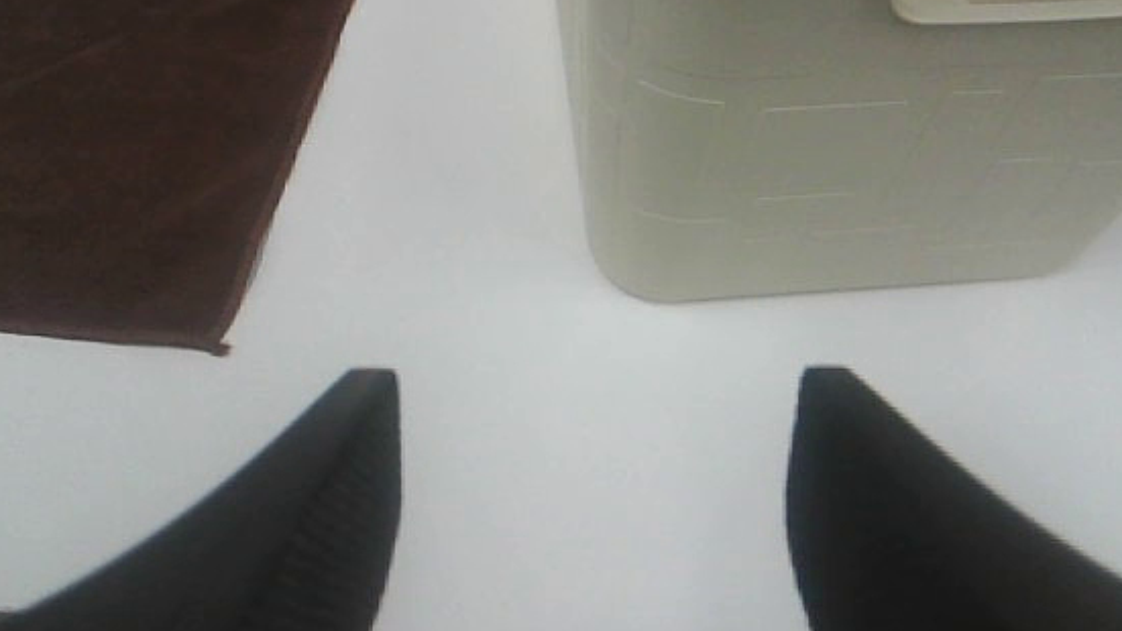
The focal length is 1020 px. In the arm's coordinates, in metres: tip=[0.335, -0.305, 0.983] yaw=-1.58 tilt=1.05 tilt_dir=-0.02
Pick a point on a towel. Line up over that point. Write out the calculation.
Towel: at (129, 51)
Going straight down, the gripper lands: below the picture
Error right in the picture ≈ -0.203 m
Error up in the picture ≈ 0.298 m
Picture right, in the arm's axes = (cos(yaw), sin(yaw)) = (cos(-1.58), sin(-1.58)) = (-0.009, -1.000)
Picture up, in the arm's axes = (-sin(yaw), cos(yaw)) = (1.000, -0.009)
Move = error right * picture right + error up * picture up = -0.203 * (-0.009, -1.000) + 0.298 * (1.000, -0.009) = (0.300, 0.200) m
Goal = tip + move = (0.335, -0.305) + (0.300, 0.200) = (0.635, -0.105) m
Distance to move = sqrt(0.300^2 + 0.200^2) = 0.361 m
Already lined up (within 0.02 m)? 0.361 >= 0.02, so no
